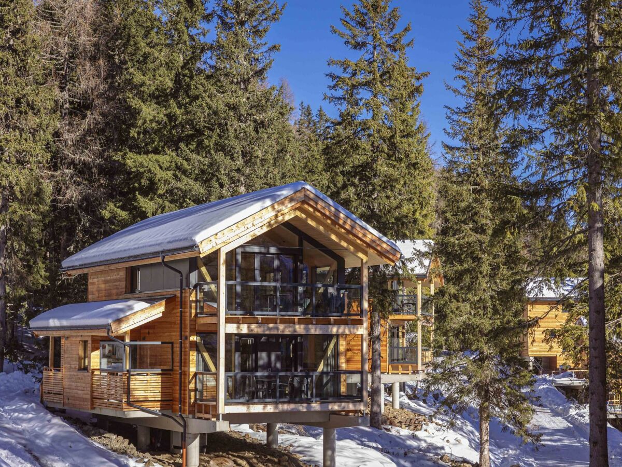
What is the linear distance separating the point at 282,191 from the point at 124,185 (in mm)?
16245

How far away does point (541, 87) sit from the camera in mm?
18422

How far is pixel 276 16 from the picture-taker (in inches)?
1406

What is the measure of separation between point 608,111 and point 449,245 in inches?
440

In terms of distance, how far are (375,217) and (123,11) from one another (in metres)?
15.9

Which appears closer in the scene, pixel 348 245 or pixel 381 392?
pixel 348 245

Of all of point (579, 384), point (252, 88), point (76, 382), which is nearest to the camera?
point (76, 382)

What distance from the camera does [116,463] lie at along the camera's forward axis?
1956 centimetres

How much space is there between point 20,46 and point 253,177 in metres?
11.0

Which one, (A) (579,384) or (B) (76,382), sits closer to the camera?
(B) (76,382)

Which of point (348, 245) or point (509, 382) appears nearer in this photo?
point (348, 245)

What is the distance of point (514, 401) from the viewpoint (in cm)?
2755

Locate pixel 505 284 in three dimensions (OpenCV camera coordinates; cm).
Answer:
(751, 195, 2847)

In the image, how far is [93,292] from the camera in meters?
25.7

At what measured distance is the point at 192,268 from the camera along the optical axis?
20219 millimetres

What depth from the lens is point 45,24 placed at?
1288 inches

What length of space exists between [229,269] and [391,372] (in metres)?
16.6

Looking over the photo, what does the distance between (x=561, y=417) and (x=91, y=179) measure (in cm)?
2691

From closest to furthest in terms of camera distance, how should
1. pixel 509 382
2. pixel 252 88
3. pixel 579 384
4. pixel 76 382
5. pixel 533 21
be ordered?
pixel 533 21 → pixel 76 382 → pixel 509 382 → pixel 252 88 → pixel 579 384

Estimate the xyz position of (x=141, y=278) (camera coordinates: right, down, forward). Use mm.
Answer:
(-5317, 1404, 23094)

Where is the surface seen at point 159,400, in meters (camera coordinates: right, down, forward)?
(-4.21, 4.64, 20.53)

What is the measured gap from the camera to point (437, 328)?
2816cm

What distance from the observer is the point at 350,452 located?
1002 inches
